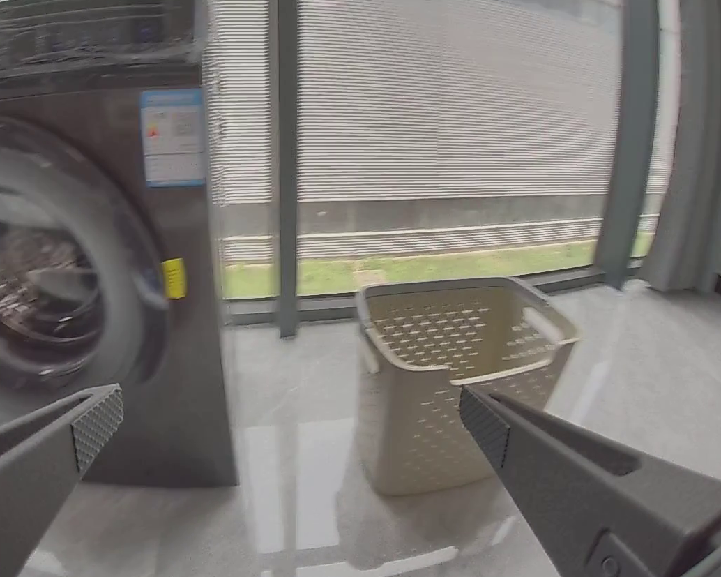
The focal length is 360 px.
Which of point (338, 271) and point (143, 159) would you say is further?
point (338, 271)

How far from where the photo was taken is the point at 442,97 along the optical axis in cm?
100.7

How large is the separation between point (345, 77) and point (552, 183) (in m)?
0.914

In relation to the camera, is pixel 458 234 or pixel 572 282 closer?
pixel 458 234

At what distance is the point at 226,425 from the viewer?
0.553 metres

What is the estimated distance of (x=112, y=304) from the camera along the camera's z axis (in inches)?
15.97

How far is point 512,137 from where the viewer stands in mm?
1159

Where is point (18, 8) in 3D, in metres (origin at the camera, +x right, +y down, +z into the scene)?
(-0.361, -0.289, 0.198)

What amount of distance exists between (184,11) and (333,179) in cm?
76.4

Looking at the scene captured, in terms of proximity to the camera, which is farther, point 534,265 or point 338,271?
point 534,265

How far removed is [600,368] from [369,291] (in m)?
0.855

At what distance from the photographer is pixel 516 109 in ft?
3.656

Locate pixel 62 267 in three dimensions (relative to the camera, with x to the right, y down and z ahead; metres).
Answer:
(-0.407, -0.011, 0.397)

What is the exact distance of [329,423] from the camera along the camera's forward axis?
0.842 metres

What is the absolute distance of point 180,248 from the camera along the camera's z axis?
39.3 cm

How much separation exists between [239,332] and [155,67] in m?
0.918

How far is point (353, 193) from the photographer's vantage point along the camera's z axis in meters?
1.069

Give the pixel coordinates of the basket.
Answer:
(456, 375)
